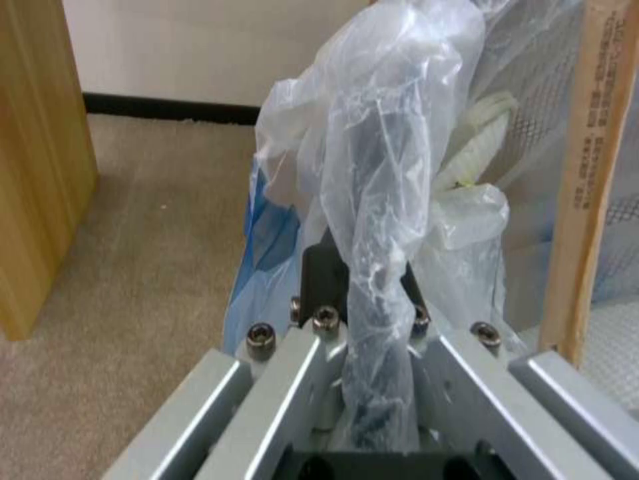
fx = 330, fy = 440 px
Q: How far is the surface at column 174, row 87 to the surface at column 74, row 419?
A: Approx. 79 centimeters.
Q: Give me the range from the camera to the surface at column 174, row 87.
A: Approx. 102 centimeters.
Q: Depth to the surface at column 340, row 206, please.
A: Approx. 10 centimeters.
Q: Which is closer to where the photo was taken from, the surface at column 413, row 332 or the surface at column 112, row 383?
A: The surface at column 413, row 332.
Q: If I'm looking through this camera, how far away is the surface at column 379, row 124?
A: Approx. 9 centimeters.
Q: Say the depth of the surface at column 74, row 419.
A: Approx. 46 centimeters.
Q: How long would a straight line from the surface at column 44, row 337 to the surface at column 340, row 206 be?
A: Approx. 64 centimeters.
